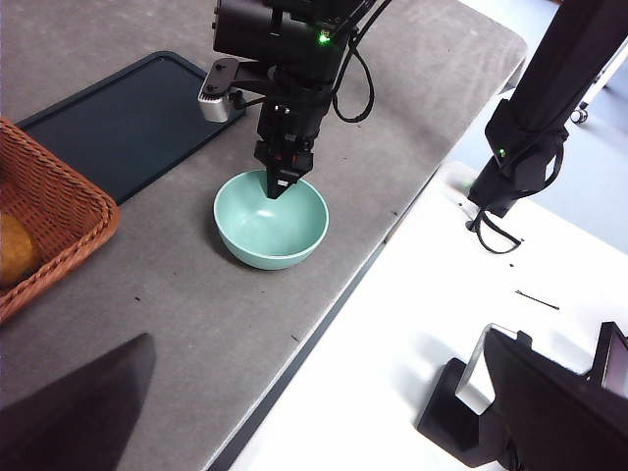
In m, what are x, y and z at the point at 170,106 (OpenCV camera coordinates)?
(-0.200, -0.171, 0.590)

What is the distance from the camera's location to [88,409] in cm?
9.3

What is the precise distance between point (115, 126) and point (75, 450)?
0.536 meters

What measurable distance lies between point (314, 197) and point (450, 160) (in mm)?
259

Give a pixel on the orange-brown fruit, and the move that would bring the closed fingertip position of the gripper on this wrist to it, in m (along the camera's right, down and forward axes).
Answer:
(16, 251), offset (-0.262, -0.016, 0.260)

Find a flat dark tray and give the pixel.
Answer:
(128,124)

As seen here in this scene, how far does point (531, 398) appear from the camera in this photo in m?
0.098

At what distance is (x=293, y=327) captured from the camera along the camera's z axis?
453mm

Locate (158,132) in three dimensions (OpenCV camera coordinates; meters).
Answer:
(-0.204, -0.129, 0.559)

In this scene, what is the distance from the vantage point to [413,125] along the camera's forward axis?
68.6 centimetres

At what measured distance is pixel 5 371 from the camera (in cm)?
37.4

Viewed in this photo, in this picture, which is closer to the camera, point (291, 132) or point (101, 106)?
point (291, 132)

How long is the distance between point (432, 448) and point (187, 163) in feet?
1.349

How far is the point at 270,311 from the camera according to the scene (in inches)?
18.00

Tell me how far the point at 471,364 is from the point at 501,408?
10.15 inches

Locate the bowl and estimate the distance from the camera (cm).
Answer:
(270, 217), 51.6 cm

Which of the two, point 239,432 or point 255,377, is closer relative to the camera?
point 239,432

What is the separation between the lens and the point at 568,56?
422mm

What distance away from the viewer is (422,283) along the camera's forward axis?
1.693 feet

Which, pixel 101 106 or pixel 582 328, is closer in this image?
pixel 582 328
